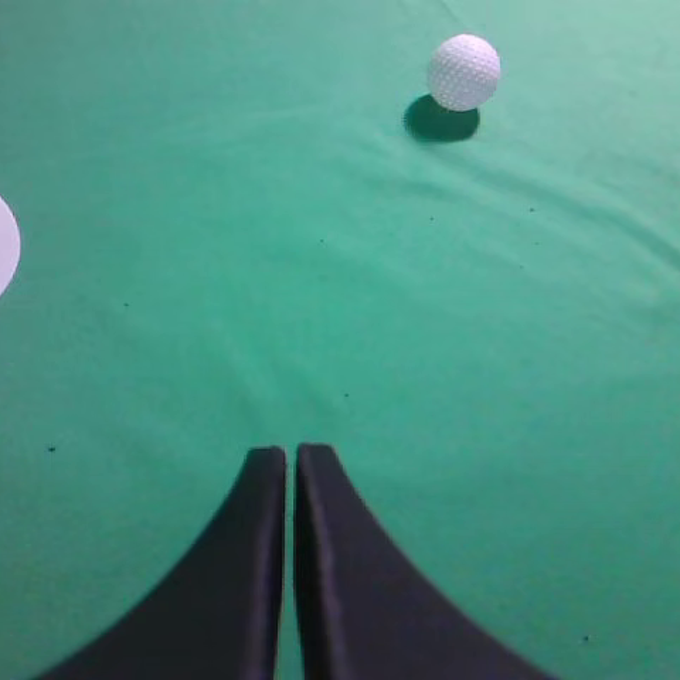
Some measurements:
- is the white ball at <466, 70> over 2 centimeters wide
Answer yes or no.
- yes
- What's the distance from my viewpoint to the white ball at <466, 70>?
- The depth is 37.6 centimeters.
